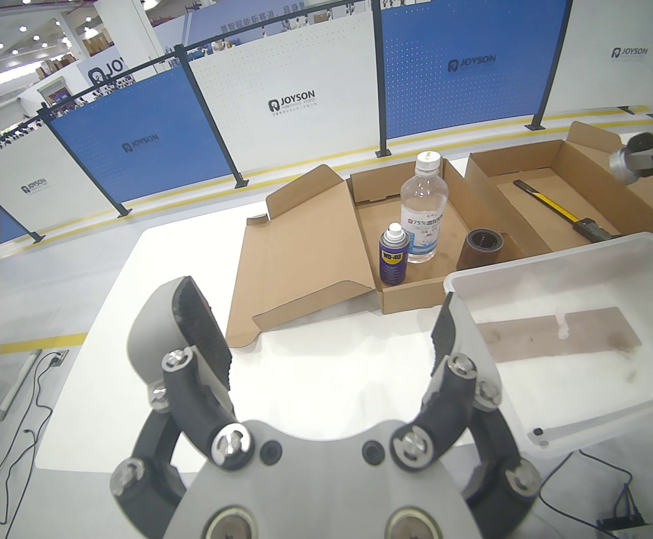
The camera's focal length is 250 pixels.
**Question:** distance camera the surface at (191,39)
**Answer:** Approximately 200.2 cm.

**Question:** distance camera the surface at (99,441)
**Answer:** Approximately 35.4 cm.

**Question:** distance camera the surface at (468,123)
**Answer:** Approximately 219.5 cm.

**Question:** distance camera the surface at (276,163)
**Answer:** Approximately 248.5 cm.

**Question:** distance camera the surface at (229,301)
**Answer:** Approximately 47.6 cm.

**Question:** distance camera the surface at (160,236)
**Answer:** Approximately 67.7 cm.

**Question:** Let me know the depth of the surface at (258,374).
**Answer:** Approximately 37.3 cm.

